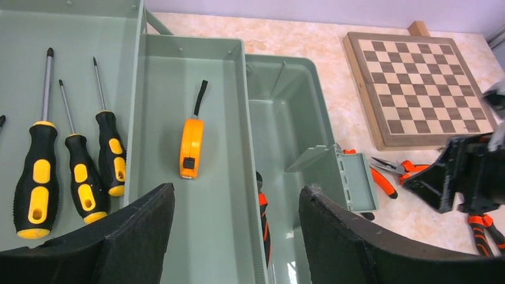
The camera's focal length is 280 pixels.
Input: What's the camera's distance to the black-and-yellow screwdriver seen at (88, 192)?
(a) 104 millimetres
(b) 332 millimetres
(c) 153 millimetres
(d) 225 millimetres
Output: d
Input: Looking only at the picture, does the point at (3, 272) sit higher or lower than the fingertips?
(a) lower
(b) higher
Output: a
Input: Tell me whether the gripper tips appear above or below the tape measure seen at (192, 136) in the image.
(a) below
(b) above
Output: a
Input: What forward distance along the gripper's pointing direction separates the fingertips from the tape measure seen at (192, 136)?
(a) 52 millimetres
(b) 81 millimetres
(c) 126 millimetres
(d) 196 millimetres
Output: c
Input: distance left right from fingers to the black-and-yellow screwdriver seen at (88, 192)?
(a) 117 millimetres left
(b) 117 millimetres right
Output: a
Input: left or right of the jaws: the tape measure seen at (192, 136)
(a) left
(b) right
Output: a
